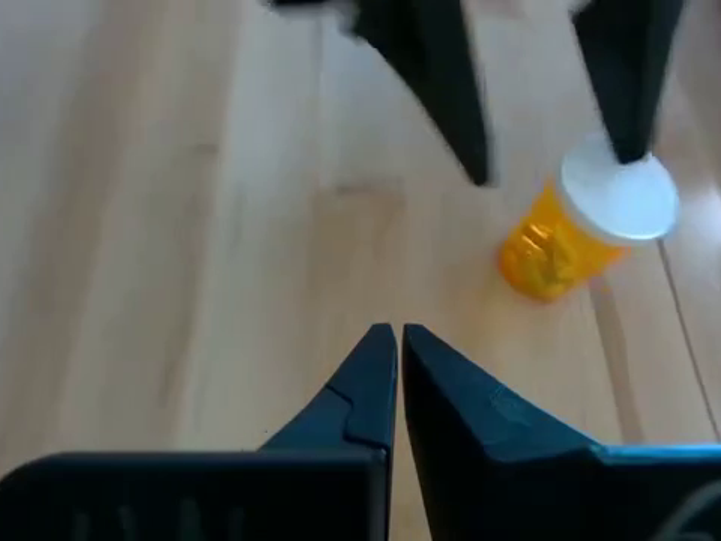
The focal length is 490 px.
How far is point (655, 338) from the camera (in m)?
0.221
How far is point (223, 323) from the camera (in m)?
0.196
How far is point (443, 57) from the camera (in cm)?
14.9
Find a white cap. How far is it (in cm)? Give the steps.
Position in the image: (619, 197)
Opposite edges: (561, 170), (676, 217)
Apparent size = √((676 - 561)² + (217 - 170)²) = 124 px
Actual size ≈ 4.2 cm
Distance from the camera = focal length × actual size / apparent size = 490 × 4.2 / 124 = 16.6 cm
